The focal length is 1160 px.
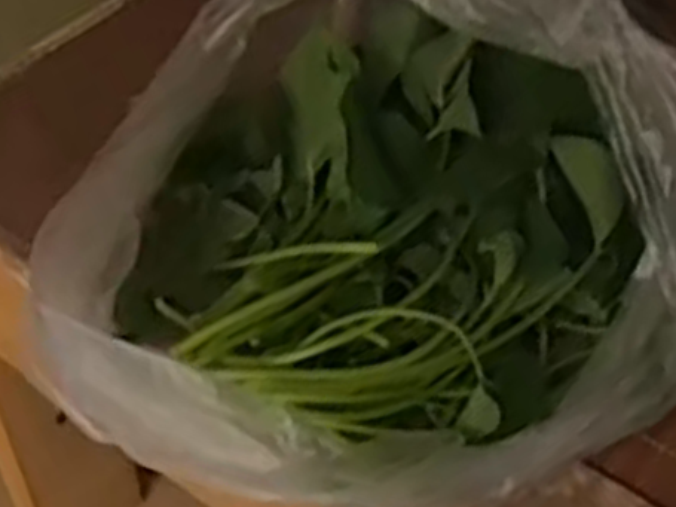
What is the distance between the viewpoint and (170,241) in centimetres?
54.8

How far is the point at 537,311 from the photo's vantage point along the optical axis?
0.495 m

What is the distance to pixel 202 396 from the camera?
0.431 m

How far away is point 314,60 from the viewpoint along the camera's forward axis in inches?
21.86

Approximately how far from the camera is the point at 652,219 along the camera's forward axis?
47.3 cm

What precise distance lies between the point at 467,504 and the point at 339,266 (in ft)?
0.368

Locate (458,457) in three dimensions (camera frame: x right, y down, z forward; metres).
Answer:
(0.048, 0.082, 0.457)

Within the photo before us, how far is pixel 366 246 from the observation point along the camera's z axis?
481 millimetres

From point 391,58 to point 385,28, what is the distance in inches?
0.60

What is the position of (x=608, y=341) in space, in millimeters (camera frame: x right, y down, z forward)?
(113, 37, 476)

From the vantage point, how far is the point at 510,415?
442 millimetres

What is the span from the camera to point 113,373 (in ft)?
1.444

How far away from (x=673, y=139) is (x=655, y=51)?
36 mm

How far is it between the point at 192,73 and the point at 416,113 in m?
0.105

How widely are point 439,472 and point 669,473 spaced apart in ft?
0.328

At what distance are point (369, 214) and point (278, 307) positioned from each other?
0.058m

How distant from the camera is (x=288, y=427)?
17.06 inches

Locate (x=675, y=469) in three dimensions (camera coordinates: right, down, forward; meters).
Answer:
(0.142, 0.090, 0.475)
